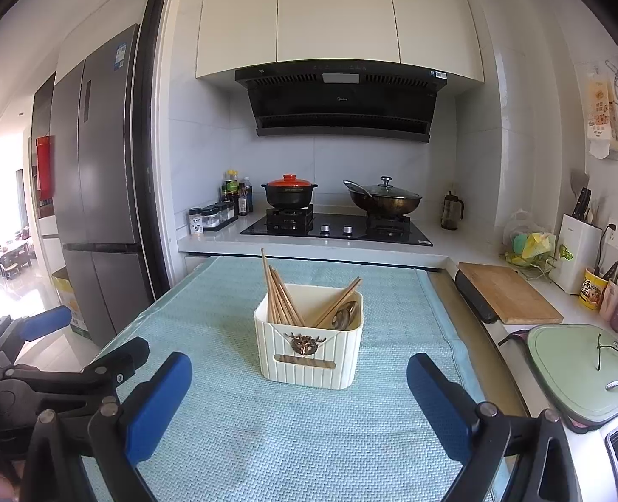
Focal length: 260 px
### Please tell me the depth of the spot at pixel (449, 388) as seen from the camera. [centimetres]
roughly 8.0 centimetres

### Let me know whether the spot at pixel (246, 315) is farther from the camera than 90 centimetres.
nope

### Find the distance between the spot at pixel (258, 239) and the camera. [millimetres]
roughly 953 millimetres

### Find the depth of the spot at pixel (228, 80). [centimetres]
roughly 102.7 centimetres

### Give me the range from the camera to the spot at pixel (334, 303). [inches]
roughly 17.5 inches

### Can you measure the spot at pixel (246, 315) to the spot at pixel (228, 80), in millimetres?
roughly 1109 millimetres

